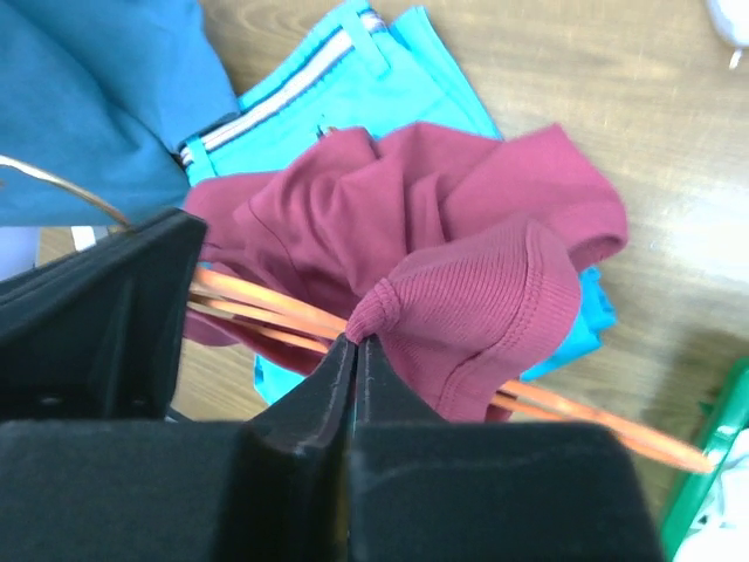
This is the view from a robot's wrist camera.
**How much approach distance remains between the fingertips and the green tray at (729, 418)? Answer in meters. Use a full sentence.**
The gripper's remaining advance to be level with the green tray at (729, 418) is 0.013 meters.

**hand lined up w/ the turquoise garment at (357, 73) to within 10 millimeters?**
no

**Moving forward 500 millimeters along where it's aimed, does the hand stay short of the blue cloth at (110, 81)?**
no

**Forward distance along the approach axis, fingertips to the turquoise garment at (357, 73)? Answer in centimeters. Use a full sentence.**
The forward offset of the turquoise garment at (357, 73) from the gripper's fingertips along the gripper's pointing direction is 23.5 centimeters.

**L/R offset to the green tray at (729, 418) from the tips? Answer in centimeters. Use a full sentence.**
For the fingers to line up with the green tray at (729, 418), the hand should shift 18.4 centimeters to the right.

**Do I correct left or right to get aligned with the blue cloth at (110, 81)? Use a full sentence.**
Aligning the TCP with the blue cloth at (110, 81) requires a shift to the left.

